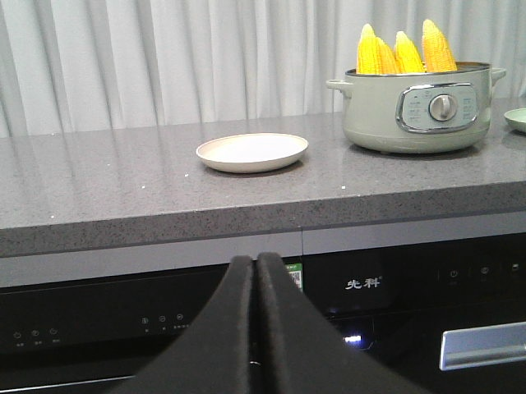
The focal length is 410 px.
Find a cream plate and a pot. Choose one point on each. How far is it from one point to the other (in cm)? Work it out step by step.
Cream plate: at (243, 153), depth: about 74.7 cm
Pot: at (430, 112), depth: about 61.4 cm
Difference across the image: about 28.7 cm
Depth difference = 74.7 - 61.4 = 13.3 cm
Total distance = sqrt(difference across the image^2 + depth difference^2) = sqrt(28.7^2 + 13.3^2) = 31.6 cm
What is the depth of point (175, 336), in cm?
59.2
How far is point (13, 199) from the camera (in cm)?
61.8
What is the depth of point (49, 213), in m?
0.550
